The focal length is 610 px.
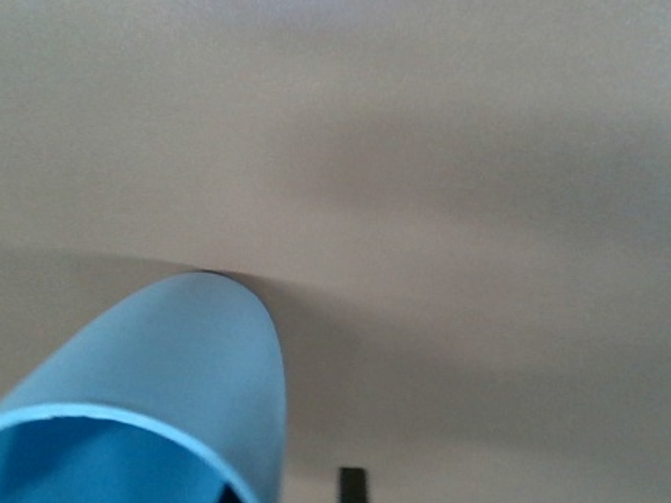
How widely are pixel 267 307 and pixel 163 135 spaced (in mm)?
69

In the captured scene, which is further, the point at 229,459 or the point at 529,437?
the point at 529,437

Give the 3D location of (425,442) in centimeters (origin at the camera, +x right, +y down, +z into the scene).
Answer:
(3.6, 7.7, 23.8)

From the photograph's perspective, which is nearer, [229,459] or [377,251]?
[229,459]

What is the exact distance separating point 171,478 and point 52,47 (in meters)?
0.141

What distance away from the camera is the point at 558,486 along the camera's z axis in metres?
0.243

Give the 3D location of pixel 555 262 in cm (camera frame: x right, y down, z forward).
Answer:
(7.7, 0.4, 21.0)

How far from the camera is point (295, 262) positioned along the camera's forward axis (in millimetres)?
214

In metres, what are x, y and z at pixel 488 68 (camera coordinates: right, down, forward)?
(0.047, -0.056, 0.190)

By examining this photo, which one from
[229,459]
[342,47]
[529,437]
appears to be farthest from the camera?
[529,437]

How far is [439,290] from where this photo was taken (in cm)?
21.6

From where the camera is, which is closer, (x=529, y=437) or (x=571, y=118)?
(x=571, y=118)

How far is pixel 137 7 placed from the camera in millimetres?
188

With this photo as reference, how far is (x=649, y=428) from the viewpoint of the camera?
23.2 centimetres

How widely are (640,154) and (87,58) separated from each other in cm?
17.9

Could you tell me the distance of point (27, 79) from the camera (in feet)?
0.645

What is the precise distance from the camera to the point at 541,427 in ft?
0.766

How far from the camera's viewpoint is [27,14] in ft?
0.623

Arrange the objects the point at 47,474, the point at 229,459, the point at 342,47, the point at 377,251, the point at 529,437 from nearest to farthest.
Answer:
the point at 229,459 < the point at 47,474 < the point at 342,47 < the point at 377,251 < the point at 529,437

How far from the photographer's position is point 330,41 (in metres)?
0.189

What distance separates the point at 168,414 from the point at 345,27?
0.414 feet

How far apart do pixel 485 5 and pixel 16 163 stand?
0.524ft

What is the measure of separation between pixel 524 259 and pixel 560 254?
0.012 meters
